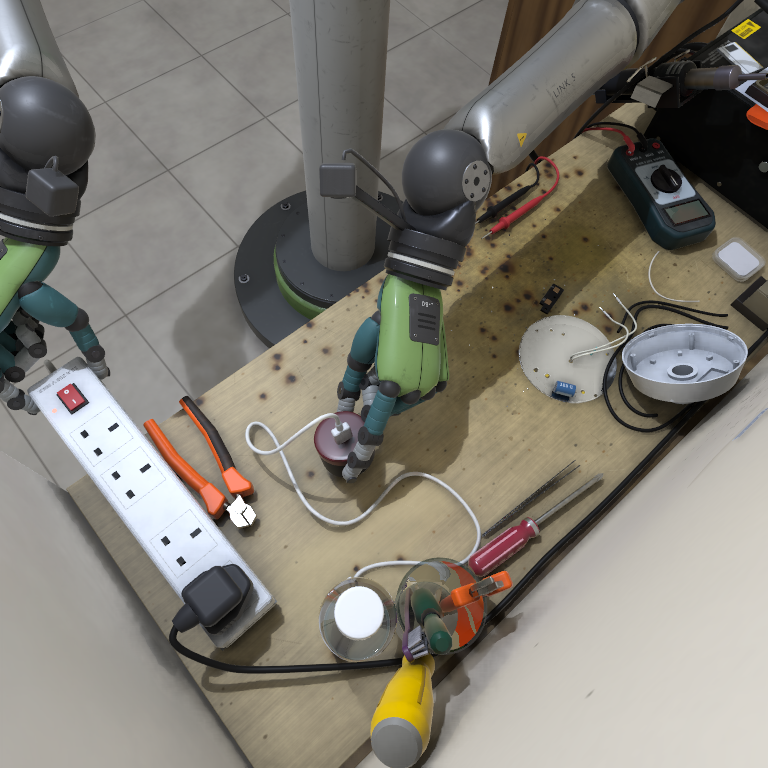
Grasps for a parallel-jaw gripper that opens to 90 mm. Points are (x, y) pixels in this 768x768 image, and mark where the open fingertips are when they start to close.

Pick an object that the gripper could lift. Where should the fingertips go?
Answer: [[560, 406], [564, 377]]

